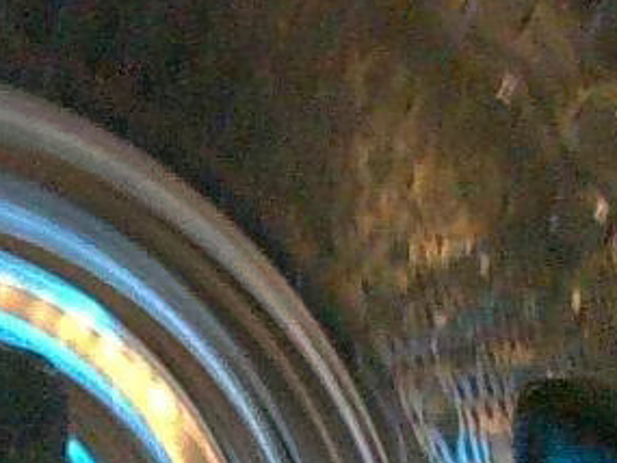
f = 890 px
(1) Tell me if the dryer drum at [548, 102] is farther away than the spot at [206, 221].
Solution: No.
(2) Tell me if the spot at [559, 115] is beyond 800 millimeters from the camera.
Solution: No.
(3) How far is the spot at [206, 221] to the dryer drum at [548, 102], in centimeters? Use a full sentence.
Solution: The spot at [206, 221] and the dryer drum at [548, 102] are 18.5 centimeters apart.
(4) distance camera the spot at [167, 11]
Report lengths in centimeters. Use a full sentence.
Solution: The camera is separated from the spot at [167, 11] by 41.2 centimeters.
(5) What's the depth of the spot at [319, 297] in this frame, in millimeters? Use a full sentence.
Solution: The spot at [319, 297] is at a depth of 483 millimeters.
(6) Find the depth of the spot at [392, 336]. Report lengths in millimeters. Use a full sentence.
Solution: Seen from the camera, the spot at [392, 336] lies at a depth of 478 millimeters.
